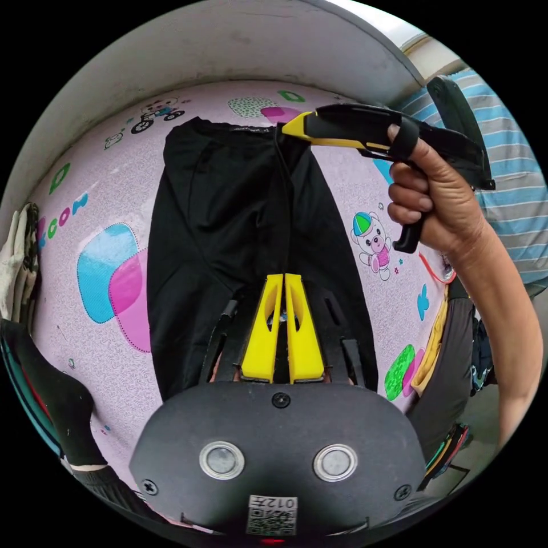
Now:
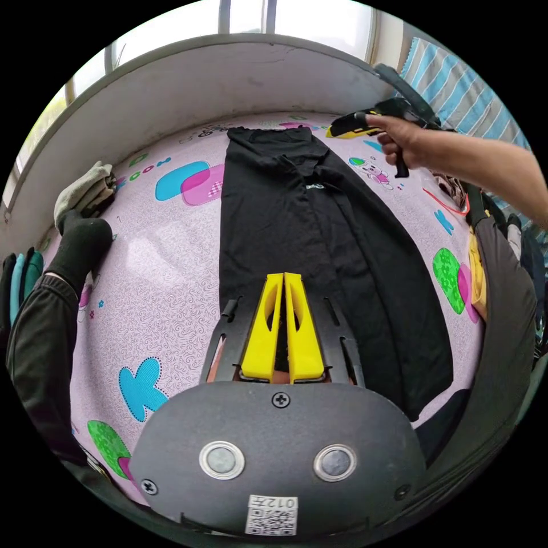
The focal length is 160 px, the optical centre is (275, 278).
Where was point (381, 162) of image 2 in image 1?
[388, 215]
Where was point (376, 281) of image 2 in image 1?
hidden
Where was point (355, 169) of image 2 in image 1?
[357, 246]
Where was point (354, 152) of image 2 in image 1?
[362, 196]
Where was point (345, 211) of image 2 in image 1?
hidden
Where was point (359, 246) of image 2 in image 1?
hidden
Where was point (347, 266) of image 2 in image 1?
hidden
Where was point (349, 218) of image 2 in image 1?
hidden
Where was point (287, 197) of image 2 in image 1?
hidden
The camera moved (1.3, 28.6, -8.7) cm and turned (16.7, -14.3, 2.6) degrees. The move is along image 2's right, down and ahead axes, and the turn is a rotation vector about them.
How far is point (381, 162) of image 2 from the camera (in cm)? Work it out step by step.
Same point in image 1: (388, 215)
Lens distortion: too large to triangulate
Depth: about 36.4 cm
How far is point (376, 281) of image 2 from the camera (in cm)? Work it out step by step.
Same point in image 1: hidden, so can't triangulate
Depth: about 19.5 cm
